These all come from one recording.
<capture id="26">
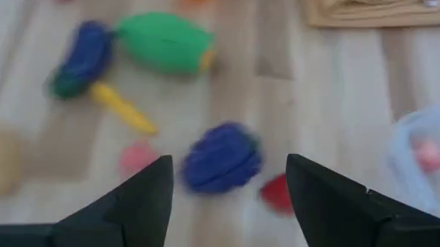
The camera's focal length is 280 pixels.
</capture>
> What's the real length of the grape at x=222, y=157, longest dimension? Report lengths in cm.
6.3 centimetres
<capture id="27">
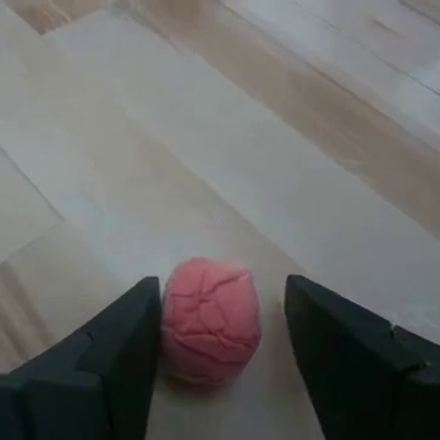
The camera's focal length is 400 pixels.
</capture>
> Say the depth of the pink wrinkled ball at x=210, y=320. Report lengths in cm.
9.1 centimetres
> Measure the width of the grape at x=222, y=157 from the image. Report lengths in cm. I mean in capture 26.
4.5 centimetres
